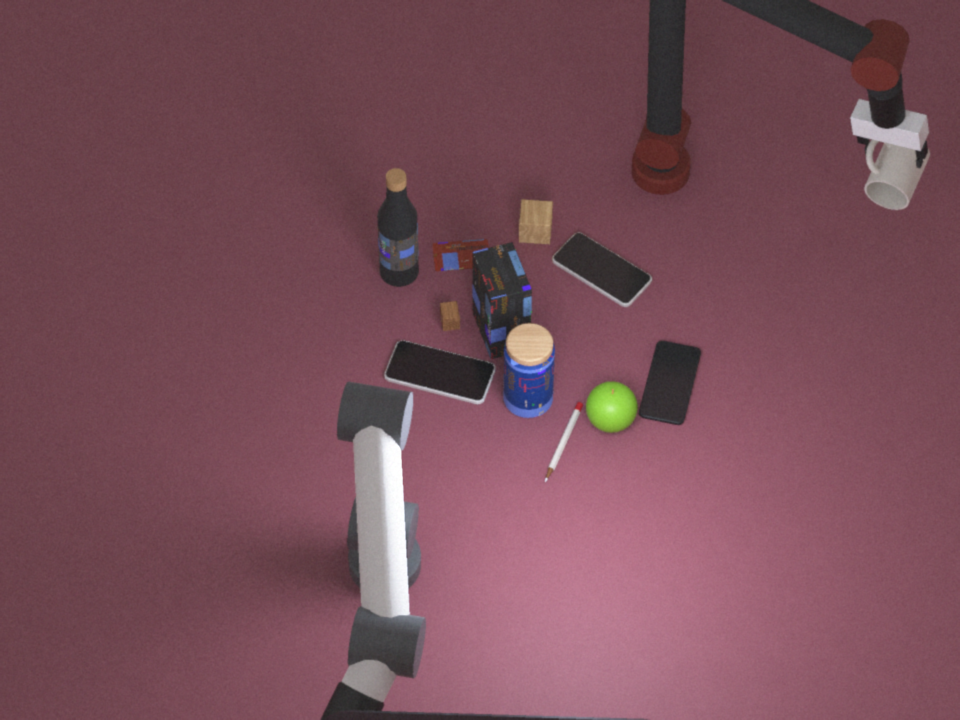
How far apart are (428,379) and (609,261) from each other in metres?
0.351

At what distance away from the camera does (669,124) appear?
454.6 centimetres

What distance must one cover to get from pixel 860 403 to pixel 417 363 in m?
0.660

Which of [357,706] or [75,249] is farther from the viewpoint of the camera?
[75,249]

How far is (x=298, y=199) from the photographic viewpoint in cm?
465.1

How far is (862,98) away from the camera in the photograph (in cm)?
477.1

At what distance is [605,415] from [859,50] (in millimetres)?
638

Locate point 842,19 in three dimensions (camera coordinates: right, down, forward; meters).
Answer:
(0.516, -0.485, 4.262)

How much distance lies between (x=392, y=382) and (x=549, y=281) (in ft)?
0.991

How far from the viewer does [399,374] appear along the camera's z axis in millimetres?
4450

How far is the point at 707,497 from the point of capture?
433.6 centimetres

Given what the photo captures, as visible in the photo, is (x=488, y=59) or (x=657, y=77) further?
(x=488, y=59)

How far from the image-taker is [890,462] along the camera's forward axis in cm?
437.1

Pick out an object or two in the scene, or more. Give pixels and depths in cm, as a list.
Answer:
- phone (440, 372): 445.3 cm

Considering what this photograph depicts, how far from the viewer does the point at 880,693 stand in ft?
13.618

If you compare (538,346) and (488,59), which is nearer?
(538,346)

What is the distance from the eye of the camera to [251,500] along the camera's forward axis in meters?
4.332

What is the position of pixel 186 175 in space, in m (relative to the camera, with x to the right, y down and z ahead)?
(-0.459, -0.288, 4.679)
